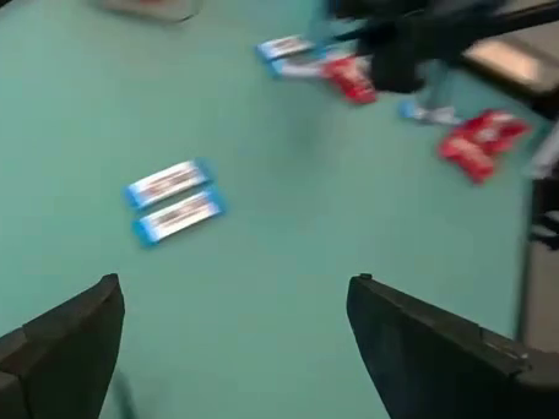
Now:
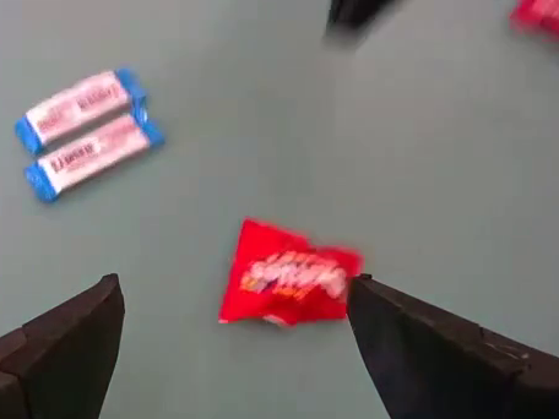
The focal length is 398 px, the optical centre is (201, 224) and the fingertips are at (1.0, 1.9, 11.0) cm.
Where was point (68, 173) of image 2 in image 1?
[163, 227]
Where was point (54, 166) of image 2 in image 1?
[153, 221]
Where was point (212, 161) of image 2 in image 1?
[257, 227]
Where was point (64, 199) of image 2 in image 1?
[160, 245]
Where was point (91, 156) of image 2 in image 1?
[179, 216]
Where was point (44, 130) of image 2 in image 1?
[146, 197]
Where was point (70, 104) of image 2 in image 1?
[164, 181]
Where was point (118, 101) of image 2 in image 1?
[197, 181]
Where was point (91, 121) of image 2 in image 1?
[178, 193]
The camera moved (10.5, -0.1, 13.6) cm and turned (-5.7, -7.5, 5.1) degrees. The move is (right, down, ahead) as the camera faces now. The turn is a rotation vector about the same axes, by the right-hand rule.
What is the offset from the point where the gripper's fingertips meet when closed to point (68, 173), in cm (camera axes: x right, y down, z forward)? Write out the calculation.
Same point in image 1: (163, 227)
Lens distortion: small
With the camera's turn undone = (163, 227) rotated by (5.7, 7.5, -5.1) degrees = (214, 188)
Shift in x = 214 − 68 = 146 px
Pixels from centre = 214 − 201 = 13 px
Depth = (focal length × move right − pixels from centre × move ahead) ÷ shift = (398 × 10.5 − 13 × 13.6) ÷ 146 = (4179 − 176.8) ÷ 146 = 4002.2 ÷ 146 = 27.4 cm
Right of the camera = (x − centre x) × depth ÷ focal length = (68 − 201) × 27.4 ÷ 398 = -9.2 cm
Down from the camera = (y − centre y) × depth ÷ focal length = (173 − 224) × 27.4 ÷ 398 = -3.5 cm
Offset = (right, down, depth) − fingertips = (-9.2, -3.5, 27.4) − (1.0, 1.9, 11.0) = (-10.2, -5.4, 16.4) cm
Between the fingers? no
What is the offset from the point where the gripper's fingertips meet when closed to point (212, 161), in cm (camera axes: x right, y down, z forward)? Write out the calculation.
Same point in image 1: (257, 227)
Lens distortion: small
With the camera's turn undone = (257, 227) rotated by (5.7, 7.5, -5.1) degrees = (310, 179)
Shift in x = 310 − 212 = 98 px
Pixels from centre = 310 − 201 = 109 px
Depth = (focal length × move right − pixels from centre × move ahead) ÷ shift = (398 × 10.5 − 109 × 13.6) ÷ 98 = (4179 − 1482.4) ÷ 98 = 2696.6 ÷ 98 = 27.5 cm
Right of the camera = (x − centre x) × depth ÷ focal length = (212 − 201) × 27.5 ÷ 398 = 0.8 cm
Down from the camera = (y − centre y) × depth ÷ focal length = (161 − 224) × 27.5 ÷ 398 = -4.4 cm
Offset = (right, down, depth) − fingertips = (0.8, -4.4, 27.5) − (1.0, 1.9, 11.0) = (-0.2, -6.3, 16.5) cm
Between the fingers? no
